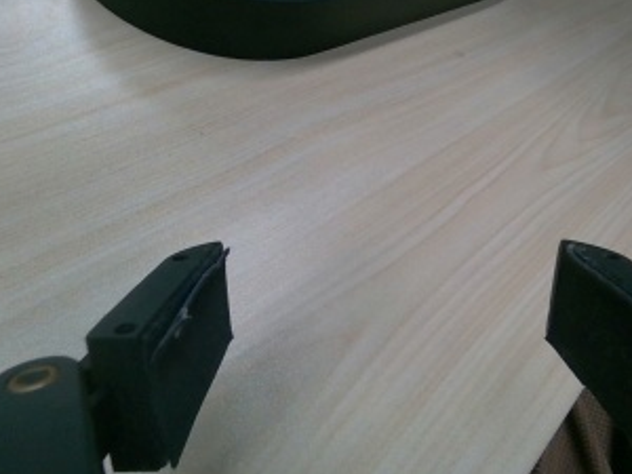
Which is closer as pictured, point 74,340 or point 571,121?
point 74,340

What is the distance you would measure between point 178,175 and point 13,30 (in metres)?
0.088

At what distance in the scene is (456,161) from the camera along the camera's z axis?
207 mm

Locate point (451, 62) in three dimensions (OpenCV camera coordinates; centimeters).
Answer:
(7.5, -9.6, 24.7)

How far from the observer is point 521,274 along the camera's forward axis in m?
0.182

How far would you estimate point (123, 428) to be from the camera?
0.225ft

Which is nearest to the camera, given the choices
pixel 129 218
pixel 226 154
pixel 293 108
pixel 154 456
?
pixel 154 456

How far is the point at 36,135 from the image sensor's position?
0.527ft

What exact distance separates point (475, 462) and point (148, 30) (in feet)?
0.675

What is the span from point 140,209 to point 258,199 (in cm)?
4.0

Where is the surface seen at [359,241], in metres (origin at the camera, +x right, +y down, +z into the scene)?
(0.017, 0.002, 0.171)

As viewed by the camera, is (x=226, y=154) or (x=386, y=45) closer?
(x=226, y=154)

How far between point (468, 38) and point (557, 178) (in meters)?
0.102

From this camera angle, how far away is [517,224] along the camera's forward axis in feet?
0.644

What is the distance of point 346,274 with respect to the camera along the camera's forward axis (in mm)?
163

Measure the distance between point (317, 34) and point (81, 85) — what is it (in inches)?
3.97

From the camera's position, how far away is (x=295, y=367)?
142 millimetres

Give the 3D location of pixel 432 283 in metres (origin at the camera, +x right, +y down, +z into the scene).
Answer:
(0.044, 0.017, 0.170)

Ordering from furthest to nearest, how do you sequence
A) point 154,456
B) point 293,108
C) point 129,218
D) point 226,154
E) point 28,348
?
point 293,108
point 226,154
point 129,218
point 28,348
point 154,456

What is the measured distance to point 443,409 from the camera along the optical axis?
14.6 cm

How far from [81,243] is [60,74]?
0.240 ft

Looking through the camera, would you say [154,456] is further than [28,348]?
No

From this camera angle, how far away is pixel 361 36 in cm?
23.3
